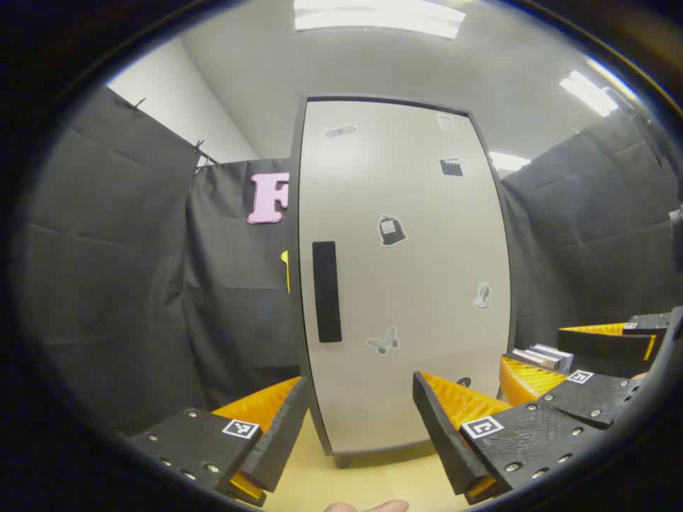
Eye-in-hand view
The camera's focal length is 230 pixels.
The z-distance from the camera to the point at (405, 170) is 31.2 cm.
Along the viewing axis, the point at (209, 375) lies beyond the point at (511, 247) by 43.2 cm.
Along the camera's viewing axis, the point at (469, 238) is 30.0 cm out.
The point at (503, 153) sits 202.2 cm from the camera.
